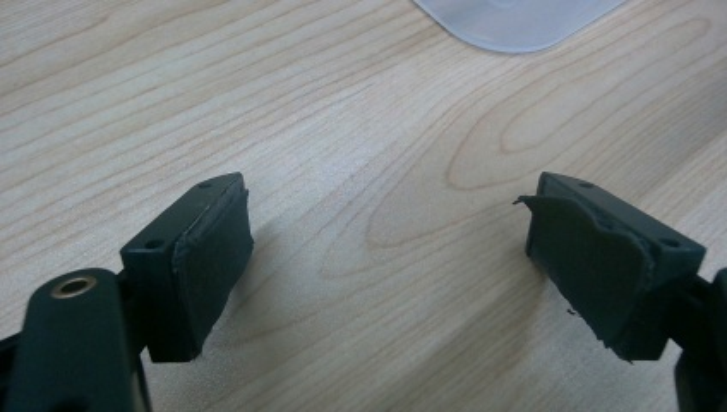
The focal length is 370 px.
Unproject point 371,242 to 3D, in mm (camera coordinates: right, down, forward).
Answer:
(2, 10, 106)

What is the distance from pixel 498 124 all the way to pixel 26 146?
154 millimetres

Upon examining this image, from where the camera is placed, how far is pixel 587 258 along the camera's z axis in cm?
7.3

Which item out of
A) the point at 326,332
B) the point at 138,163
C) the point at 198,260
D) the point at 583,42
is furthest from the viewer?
the point at 583,42

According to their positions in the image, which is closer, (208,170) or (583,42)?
(208,170)

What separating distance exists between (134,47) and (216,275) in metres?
0.109

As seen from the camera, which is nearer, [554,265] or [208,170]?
[554,265]

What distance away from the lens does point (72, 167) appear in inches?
4.59

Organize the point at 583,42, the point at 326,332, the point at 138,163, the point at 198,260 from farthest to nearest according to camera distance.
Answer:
the point at 583,42 > the point at 138,163 > the point at 326,332 > the point at 198,260

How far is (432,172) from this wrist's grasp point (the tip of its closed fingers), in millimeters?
18

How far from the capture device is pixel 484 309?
99 millimetres

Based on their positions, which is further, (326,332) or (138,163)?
(138,163)

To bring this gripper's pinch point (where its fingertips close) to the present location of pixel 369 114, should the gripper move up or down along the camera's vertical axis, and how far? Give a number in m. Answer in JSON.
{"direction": "up", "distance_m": 0.033}

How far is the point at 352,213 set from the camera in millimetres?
110

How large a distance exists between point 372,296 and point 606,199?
0.059 metres

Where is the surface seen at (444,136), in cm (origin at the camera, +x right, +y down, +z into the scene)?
(2.6, -2.3, 12.1)

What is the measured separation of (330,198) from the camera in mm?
112

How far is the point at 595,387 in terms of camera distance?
0.092 meters

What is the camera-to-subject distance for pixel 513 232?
0.108 m

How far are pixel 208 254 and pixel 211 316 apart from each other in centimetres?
1.2

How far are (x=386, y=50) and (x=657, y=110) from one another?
0.096 m

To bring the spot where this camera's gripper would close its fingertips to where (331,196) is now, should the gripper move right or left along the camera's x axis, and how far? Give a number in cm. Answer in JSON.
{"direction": "left", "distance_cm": 2.0}

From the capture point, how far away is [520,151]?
119mm

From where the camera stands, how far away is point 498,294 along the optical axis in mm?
101

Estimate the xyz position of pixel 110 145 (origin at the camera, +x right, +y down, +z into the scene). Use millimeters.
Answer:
(-82, -20, 120)

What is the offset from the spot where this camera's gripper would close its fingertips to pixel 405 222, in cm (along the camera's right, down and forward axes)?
(0.2, 0.3, -0.3)

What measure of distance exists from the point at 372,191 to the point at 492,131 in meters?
0.046
